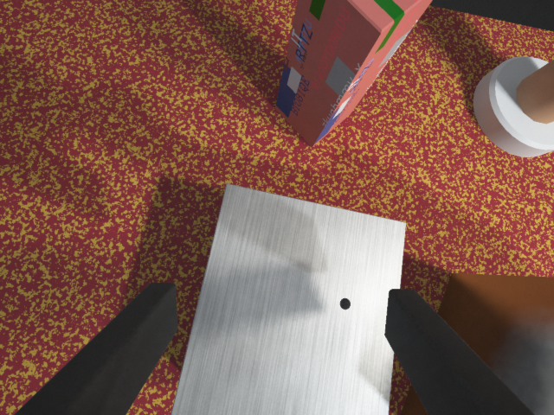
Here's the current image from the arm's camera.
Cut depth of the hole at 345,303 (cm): 1.2 cm
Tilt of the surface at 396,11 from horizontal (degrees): 2 deg
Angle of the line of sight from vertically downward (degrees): 13 deg
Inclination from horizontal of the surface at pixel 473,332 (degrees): 90 deg
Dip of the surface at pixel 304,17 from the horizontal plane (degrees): 90 deg
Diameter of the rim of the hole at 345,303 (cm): 0.6 cm
